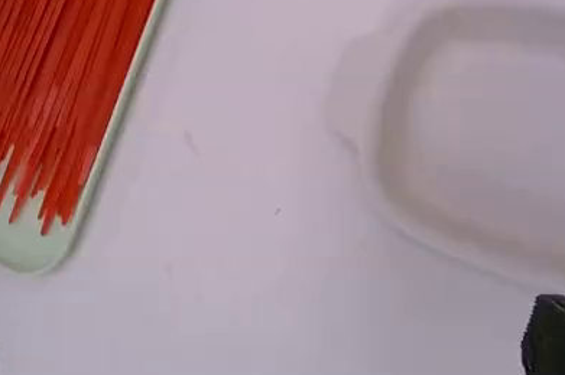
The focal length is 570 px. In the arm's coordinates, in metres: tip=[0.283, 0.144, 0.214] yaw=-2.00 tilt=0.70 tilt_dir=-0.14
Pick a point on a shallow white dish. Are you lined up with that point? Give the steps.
Shallow white dish: at (532, 139)
Where the gripper would land if it went straight down: (361, 271)
Error right in the picture ≈ 0.100 m
Error up in the picture ≈ 0.072 m
Picture right, in the arm's axes = (cos(yaw), sin(yaw)) = (cos(-2.00), sin(-2.00)) = (-0.416, -0.909)
Picture up, in the arm's axes = (-sin(yaw), cos(yaw)) = (0.909, -0.416)
Move = error right × picture right + error up × picture up = 0.100 × (-0.416, -0.909) + 0.072 × (0.909, -0.416) = (0.024, -0.121) m
Goal = tip + move = (0.283, 0.144) + (0.024, -0.121) = (0.307, 0.023) m
Length of the move = √(0.024² + (-0.121)²) = 0.123 m
Lined up (within 0.02 m)? 0.123 ≥ 0.02, so no
